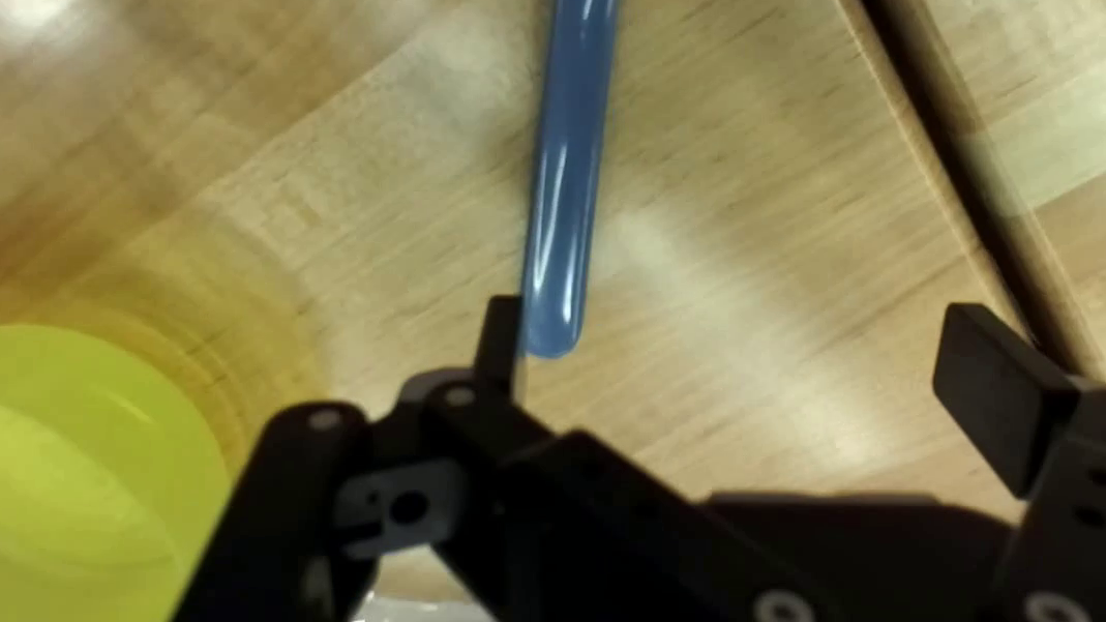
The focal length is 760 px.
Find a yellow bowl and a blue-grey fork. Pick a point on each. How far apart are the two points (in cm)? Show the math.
Yellow bowl: at (73, 516), depth ≈ 23.0 cm
Blue-grey fork: at (547, 276), depth ≈ 19.8 cm
Difference in the image plane ≈ 16.3 cm
Depth difference = 23.0 − 19.8 = 3.2 cm
Total distance = √(difference in the image plane² + depth difference²) = √(16.3² + 3.2²) = 16.6 cm
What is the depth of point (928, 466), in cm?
22.4
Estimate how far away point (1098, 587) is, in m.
0.073
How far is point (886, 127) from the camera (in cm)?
18.9
